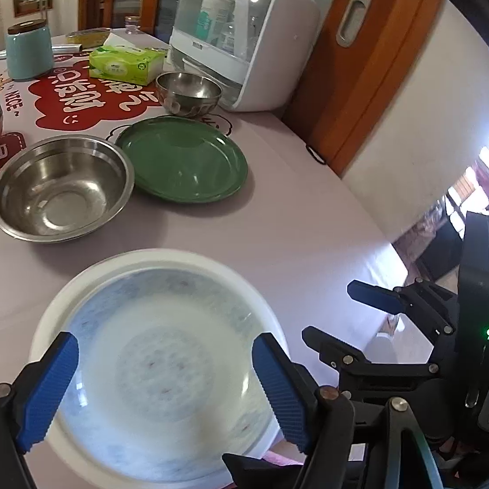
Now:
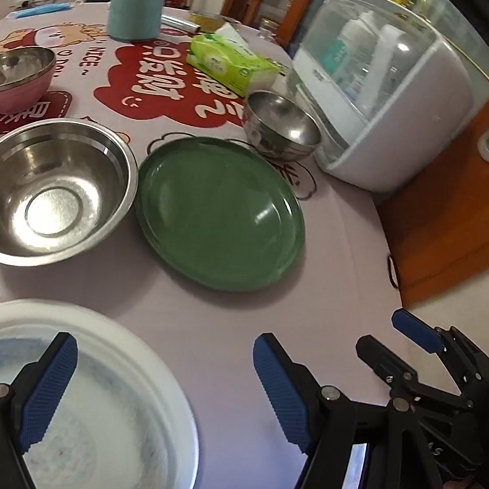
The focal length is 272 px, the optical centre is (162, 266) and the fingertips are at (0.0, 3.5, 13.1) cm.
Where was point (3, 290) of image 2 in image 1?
[58, 278]
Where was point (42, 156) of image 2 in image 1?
[48, 167]
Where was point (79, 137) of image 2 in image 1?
[65, 149]
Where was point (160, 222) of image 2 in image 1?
[148, 182]
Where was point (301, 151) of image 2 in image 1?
[211, 102]
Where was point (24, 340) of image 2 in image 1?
[109, 288]
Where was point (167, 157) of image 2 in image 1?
[130, 139]
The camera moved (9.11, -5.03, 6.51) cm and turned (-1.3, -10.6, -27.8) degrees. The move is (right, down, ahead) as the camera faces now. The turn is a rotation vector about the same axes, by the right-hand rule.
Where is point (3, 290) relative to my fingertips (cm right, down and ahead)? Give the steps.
In image 1: (58, 278)
Lens distortion: too large to triangulate
Depth by eye: about 20.1 cm
Right of the camera: about -13.4 cm
Down from the camera: about 2.0 cm
From the fingertips = (right, down, depth) - fingertips = (-13.4, 2.0, 20.1) - (0.0, 3.5, 13.1) = (-13.4, -1.5, 7.0) cm
Between the fingers? no
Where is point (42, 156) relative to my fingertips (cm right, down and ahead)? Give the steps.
In image 1: (48, 167)
Lens distortion: too large to triangulate
Depth by eye: about 23.0 cm
Right of the camera: about -11.7 cm
Down from the camera: about -10.7 cm
From the fingertips = (right, down, depth) - fingertips = (-11.7, -10.7, 23.0) - (0.0, 3.5, 13.1) = (-11.7, -14.2, 9.9) cm
Between the fingers? no
